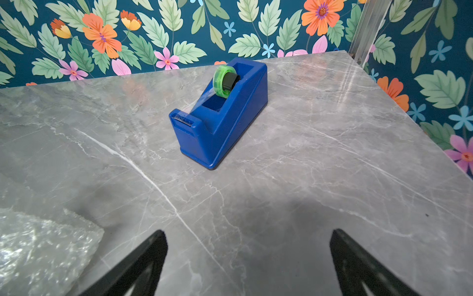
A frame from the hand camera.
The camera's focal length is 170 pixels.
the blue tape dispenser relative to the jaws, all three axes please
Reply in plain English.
About 2.9 centimetres to the left, 2.8 centimetres up and 13.0 centimetres forward.
